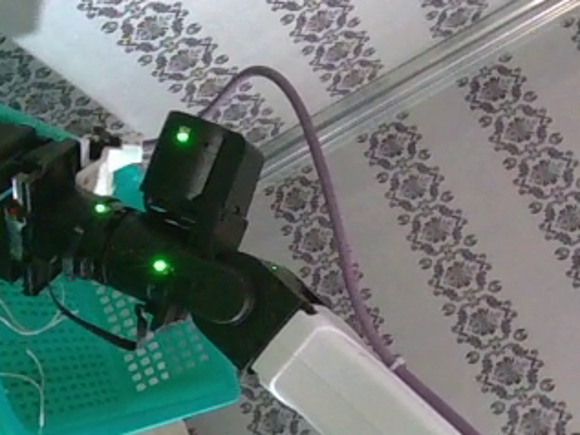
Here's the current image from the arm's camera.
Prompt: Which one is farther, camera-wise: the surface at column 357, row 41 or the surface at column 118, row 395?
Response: The surface at column 357, row 41 is the more distant one.

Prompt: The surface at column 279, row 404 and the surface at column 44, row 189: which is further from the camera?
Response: It would be the surface at column 279, row 404.

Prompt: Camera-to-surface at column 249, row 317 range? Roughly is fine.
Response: Estimated at 423 millimeters.

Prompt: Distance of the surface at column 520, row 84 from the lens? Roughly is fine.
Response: The surface at column 520, row 84 sits about 841 millimeters away.

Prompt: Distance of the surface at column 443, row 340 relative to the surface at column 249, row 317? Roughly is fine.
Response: Roughly 422 millimeters.

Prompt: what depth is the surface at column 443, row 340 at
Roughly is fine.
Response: 790 millimeters or so.

